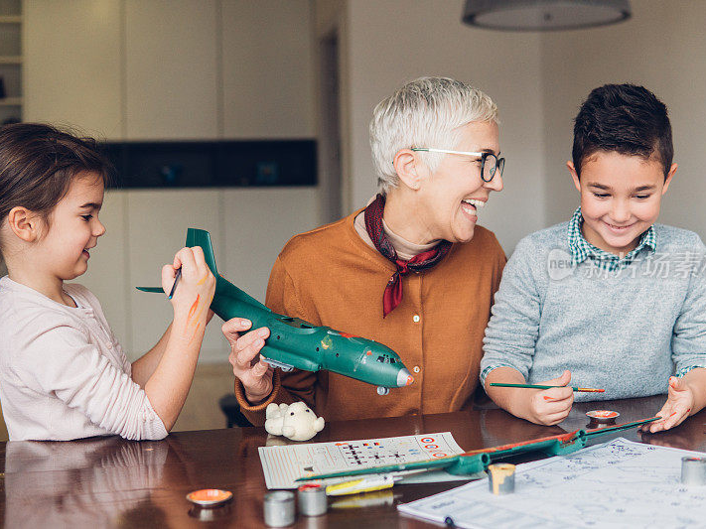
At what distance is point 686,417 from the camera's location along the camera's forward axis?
4.50ft

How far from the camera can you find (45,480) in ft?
3.70

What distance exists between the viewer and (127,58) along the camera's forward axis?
5880 millimetres

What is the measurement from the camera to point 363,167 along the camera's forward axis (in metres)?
4.69

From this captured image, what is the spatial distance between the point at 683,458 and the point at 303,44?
5432mm

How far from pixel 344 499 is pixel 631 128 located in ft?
3.13

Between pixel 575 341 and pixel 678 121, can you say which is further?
pixel 678 121

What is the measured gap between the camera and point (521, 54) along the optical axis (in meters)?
4.63

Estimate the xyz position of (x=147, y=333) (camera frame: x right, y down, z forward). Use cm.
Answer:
(-159, 54, 603)

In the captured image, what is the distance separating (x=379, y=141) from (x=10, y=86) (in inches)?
204

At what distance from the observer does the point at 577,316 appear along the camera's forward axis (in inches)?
64.6

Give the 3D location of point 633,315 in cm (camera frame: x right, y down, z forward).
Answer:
(59, 11, 163)

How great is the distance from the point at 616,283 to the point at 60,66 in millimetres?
5210

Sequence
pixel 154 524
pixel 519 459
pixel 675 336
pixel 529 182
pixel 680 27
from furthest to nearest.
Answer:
pixel 529 182
pixel 680 27
pixel 675 336
pixel 519 459
pixel 154 524

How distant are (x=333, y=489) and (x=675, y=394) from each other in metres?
0.69

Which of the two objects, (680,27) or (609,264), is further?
(680,27)

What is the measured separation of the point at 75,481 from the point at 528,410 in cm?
75

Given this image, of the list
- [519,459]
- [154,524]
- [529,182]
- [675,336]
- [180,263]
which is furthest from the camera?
[529,182]

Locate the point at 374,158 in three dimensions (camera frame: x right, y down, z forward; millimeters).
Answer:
(50, -244, 1778)

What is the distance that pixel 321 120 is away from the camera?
5972 millimetres

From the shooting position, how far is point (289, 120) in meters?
6.14

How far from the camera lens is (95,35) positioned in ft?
19.1

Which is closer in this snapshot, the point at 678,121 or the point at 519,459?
the point at 519,459
